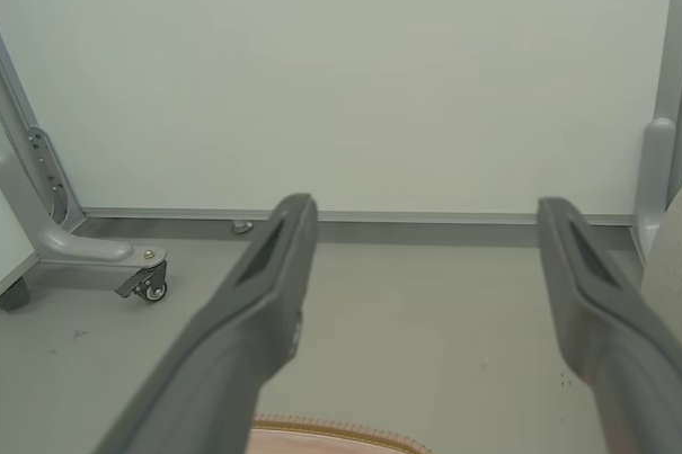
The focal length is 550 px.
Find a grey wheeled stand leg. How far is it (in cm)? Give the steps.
Location: (69, 250)
Endpoints: (3, 193), (163, 295)
Span in the image = sqrt((163 - 3)^2 + (295 - 193)^2) = 190 px
Physical span ≈ 26.2 cm
Depth = focal length * physical span / span in the image = 550 * 26.2 / 190 = 75.8 cm
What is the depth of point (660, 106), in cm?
70.4
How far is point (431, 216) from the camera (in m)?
0.84
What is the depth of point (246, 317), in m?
0.08
